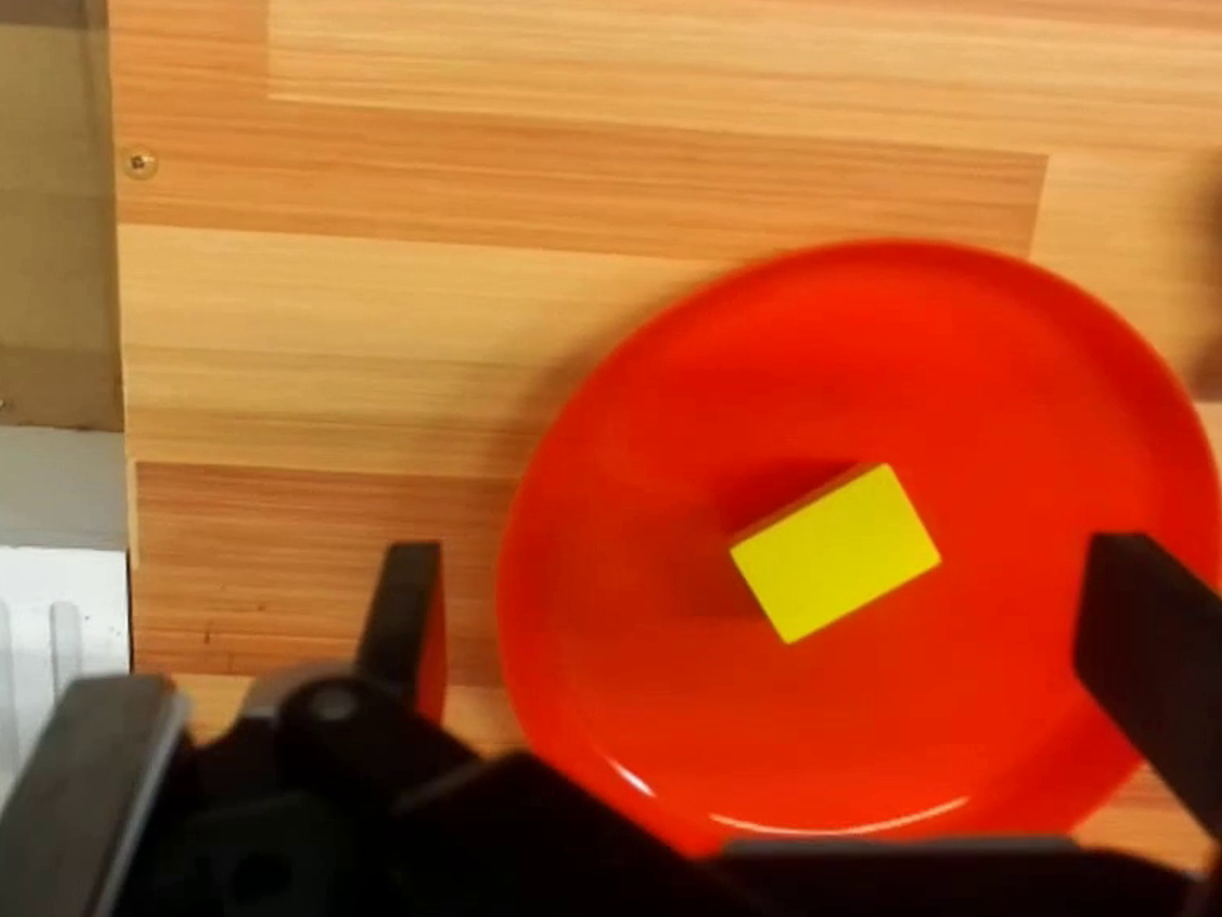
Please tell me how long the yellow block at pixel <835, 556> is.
It's about 4.6 cm long.
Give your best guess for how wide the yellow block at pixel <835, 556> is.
It's about 3.1 cm across.
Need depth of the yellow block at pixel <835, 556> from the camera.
29.5 cm or so.
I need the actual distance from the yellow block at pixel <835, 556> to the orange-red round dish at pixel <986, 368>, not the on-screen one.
Roughly 6.2 cm.
